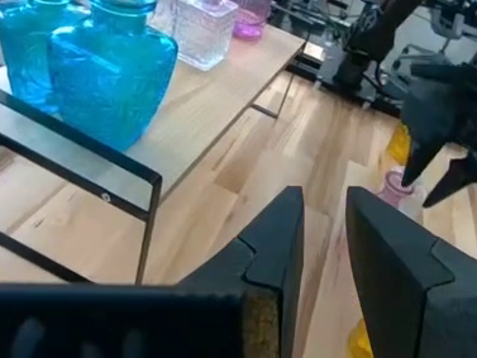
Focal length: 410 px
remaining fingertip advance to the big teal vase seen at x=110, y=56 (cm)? roughly 17.5 cm
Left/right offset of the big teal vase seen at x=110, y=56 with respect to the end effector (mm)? left 131 mm
